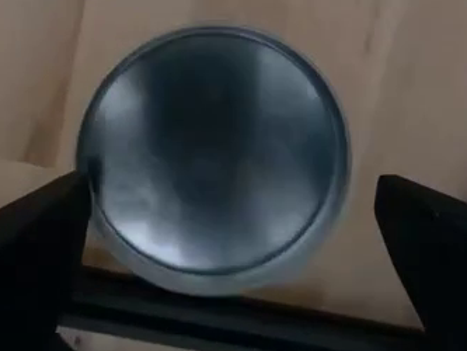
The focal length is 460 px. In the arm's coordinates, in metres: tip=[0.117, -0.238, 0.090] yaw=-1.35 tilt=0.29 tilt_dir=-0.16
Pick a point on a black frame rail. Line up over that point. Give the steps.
Black frame rail: at (209, 332)
Spot straight below the gripper: (238, 195)
Error right in the picture ≈ 0.003 m
Error up in the picture ≈ -0.086 m
Picture right, in the arm's axes = (cos(yaw), sin(yaw)) = (cos(-1.35), sin(-1.35)) = (0.219, -0.976)
Picture up, in the arm's axes = (-sin(yaw), cos(yaw)) = (0.976, 0.219)
Move = error right × picture right + error up × picture up = 0.003 × (0.219, -0.976) + (-0.086) × (0.976, 0.219) = (-0.083, -0.022) m
New position = tip + move = (0.117, -0.238) + (-0.083, -0.022) = (0.034, -0.260) m
Length of the move = √((-0.083)² + (-0.022)²) = 0.086 m
Lined up already (within 0.02 m)? 0.086 ≥ 0.02, so no
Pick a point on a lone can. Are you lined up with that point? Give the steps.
Lone can: at (212, 153)
Spot straight below the gripper: (238, 195)
Error right in the picture ≈ -0.006 m
Error up in the picture ≈ 0.010 m
Picture right, in the arm's axes = (cos(yaw), sin(yaw)) = (cos(-1.35), sin(-1.35)) = (0.219, -0.976)
Picture up, in the arm's axes = (-sin(yaw), cos(yaw)) = (0.976, 0.219)
Move = error right × picture right + error up × picture up = -0.006 × (0.219, -0.976) + 0.010 × (0.976, 0.219) = (0.008, 0.008) m
New position = tip + move = (0.117, -0.238) + (0.008, 0.008) = (0.125, -0.230) m
Length of the move = √(0.008² + 0.008²) = 0.011 m
Lined up (within 0.02 m)? 0.011 < 0.02, so yes
